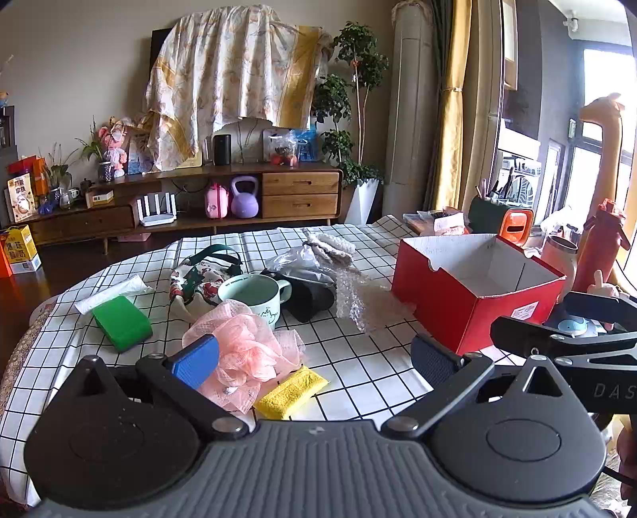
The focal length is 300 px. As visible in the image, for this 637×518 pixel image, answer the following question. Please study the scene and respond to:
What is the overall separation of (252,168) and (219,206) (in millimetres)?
310

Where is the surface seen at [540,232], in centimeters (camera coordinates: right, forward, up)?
(225.9, 236.5, 33.1)

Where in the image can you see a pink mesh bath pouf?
[243, 351]

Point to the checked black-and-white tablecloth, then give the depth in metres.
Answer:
(358, 370), 0.376 metres

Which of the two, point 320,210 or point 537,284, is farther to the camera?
point 320,210

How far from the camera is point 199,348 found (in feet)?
0.377

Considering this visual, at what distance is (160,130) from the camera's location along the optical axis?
1.549m

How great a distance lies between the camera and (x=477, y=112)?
5.120 feet

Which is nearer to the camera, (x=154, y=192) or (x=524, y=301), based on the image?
(x=524, y=301)

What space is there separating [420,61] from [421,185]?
2.907 ft

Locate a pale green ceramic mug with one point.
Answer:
(254,297)

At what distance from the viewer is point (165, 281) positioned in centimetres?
54.3

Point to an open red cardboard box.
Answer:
(473,287)

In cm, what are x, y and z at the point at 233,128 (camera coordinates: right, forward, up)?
(-56.5, 185.4, 94.4)

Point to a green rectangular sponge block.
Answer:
[122, 323]

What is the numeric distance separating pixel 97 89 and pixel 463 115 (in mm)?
2529

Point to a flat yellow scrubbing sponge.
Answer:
[290, 392]

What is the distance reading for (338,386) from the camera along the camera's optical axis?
0.351 meters

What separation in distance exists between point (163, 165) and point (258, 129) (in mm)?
700

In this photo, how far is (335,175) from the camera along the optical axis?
73.66 inches

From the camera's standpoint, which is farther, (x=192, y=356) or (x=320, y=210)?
(x=320, y=210)

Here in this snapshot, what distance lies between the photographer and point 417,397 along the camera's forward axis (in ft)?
1.096

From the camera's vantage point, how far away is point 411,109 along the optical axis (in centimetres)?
173.1
